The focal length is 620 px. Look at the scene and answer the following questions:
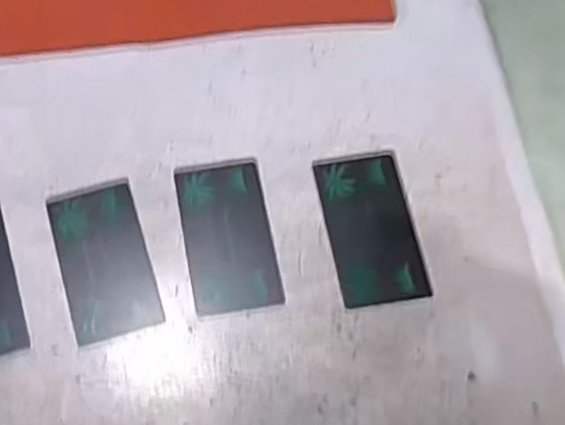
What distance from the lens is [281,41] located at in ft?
1.291

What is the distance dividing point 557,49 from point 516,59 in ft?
0.094

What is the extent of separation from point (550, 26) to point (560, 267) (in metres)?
0.157

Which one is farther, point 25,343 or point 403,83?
point 403,83

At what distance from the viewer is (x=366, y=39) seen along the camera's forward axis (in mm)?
402

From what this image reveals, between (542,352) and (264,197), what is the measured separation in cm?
16.6

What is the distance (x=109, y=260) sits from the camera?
34.0 cm

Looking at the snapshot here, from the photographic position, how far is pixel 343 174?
37.2 cm

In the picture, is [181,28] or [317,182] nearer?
[317,182]

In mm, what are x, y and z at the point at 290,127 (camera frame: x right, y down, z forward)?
(3, -51, 378)

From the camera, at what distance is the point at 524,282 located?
371 mm

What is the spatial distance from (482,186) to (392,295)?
85 mm

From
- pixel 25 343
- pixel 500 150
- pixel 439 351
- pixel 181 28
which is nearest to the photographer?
pixel 25 343

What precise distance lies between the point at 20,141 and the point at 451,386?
27.4cm

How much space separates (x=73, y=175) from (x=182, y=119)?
0.073 meters

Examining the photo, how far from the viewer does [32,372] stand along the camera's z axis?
0.315 m

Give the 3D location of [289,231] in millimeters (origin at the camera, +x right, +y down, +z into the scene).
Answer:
(2, 10, 358)

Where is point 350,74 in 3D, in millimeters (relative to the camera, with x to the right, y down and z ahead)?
(40, -85, 395)

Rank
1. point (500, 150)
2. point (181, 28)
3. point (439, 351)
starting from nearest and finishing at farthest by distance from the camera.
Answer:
point (439, 351) < point (500, 150) < point (181, 28)

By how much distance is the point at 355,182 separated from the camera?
1.220 ft

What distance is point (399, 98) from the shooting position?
39.2cm

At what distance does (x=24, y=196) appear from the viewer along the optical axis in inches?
13.37
